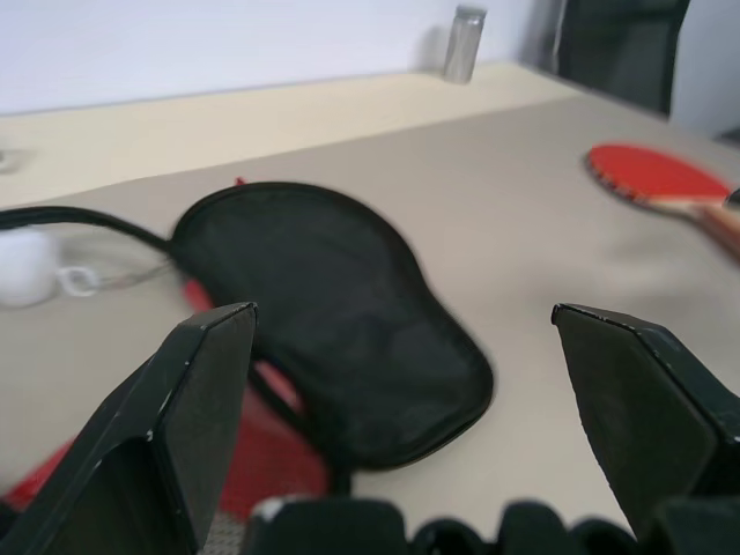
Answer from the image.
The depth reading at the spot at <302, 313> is 293 mm.
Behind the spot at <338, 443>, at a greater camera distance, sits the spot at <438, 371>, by 42 mm.
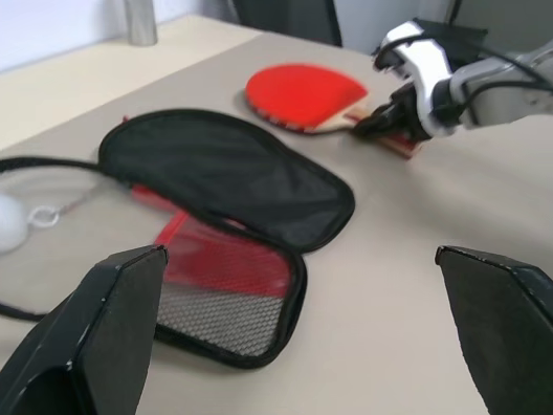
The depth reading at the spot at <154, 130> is 494 mm.
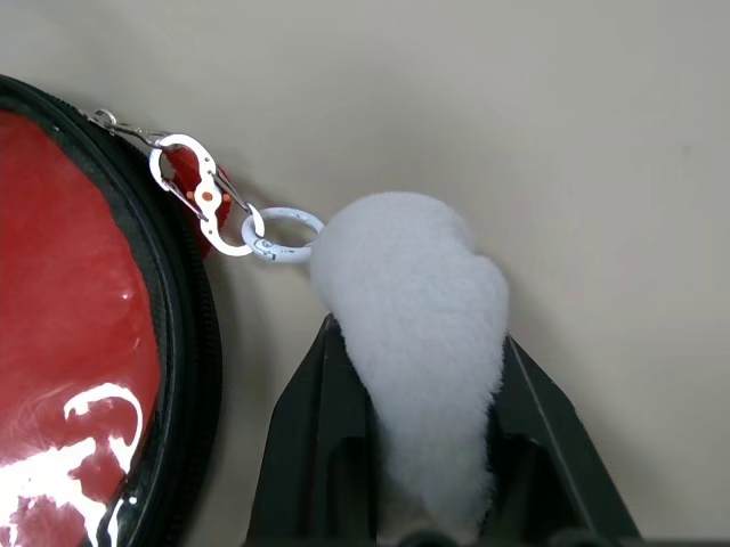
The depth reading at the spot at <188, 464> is 94 mm.
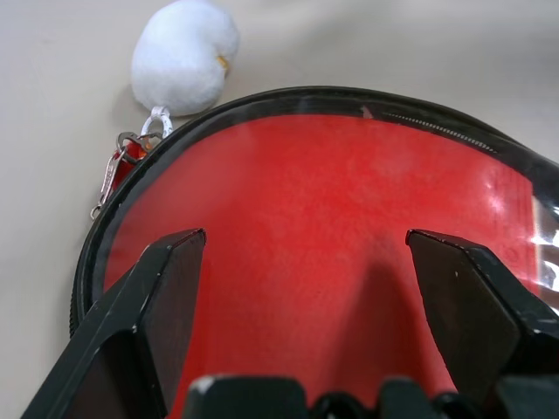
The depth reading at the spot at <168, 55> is 161 mm.
